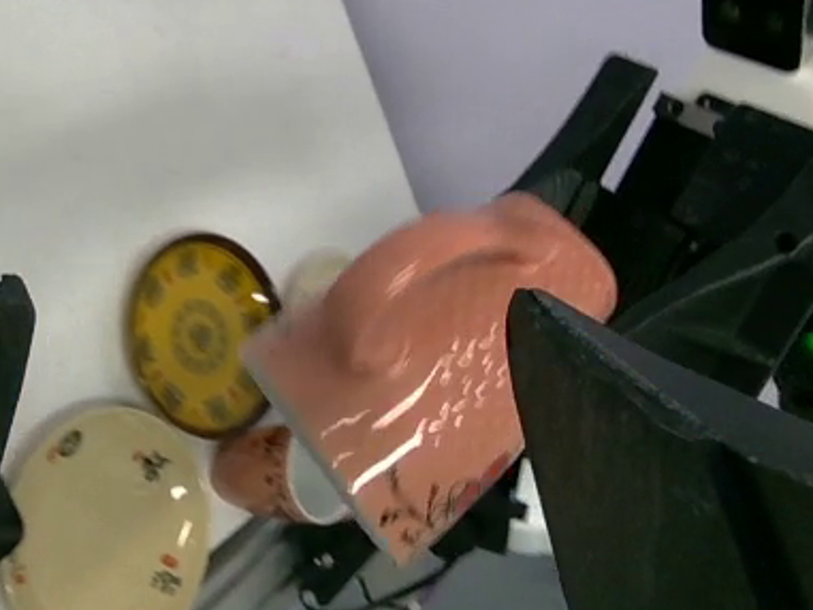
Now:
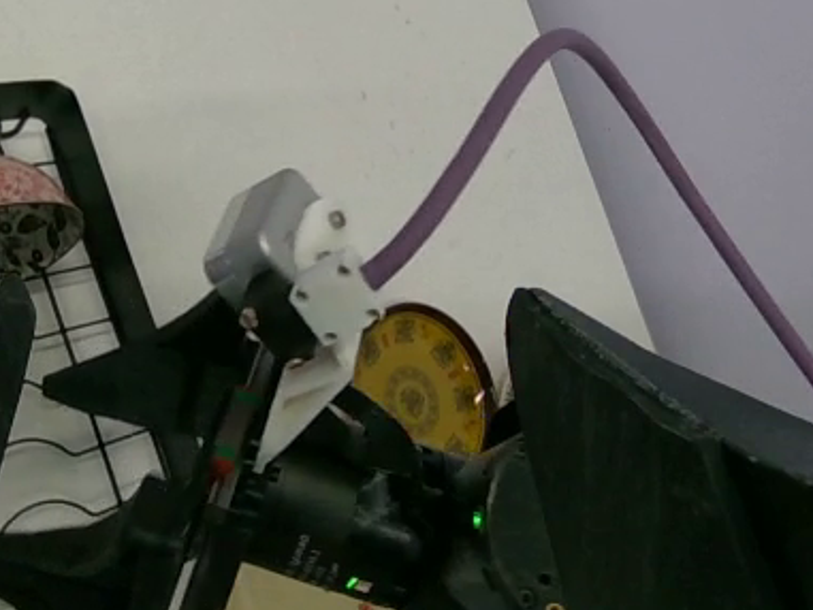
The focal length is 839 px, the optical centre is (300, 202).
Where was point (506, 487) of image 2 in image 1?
moved
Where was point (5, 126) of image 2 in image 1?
out of view
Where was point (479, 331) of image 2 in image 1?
[263, 247]
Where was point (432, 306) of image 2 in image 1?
[215, 227]
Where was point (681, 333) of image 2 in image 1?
hidden
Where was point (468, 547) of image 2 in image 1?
moved
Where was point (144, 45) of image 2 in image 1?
out of view
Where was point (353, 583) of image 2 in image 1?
moved
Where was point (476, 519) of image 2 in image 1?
moved
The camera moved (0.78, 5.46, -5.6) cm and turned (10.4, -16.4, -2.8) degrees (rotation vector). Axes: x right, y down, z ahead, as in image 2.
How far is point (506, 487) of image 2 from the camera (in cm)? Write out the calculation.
Same point in image 1: it moved, so can't triangulate
Estimated depth ≈ 25.5 cm
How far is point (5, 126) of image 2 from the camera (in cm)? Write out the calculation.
Same point in image 1: out of view, so can't triangulate
Estimated depth ≈ 52.3 cm
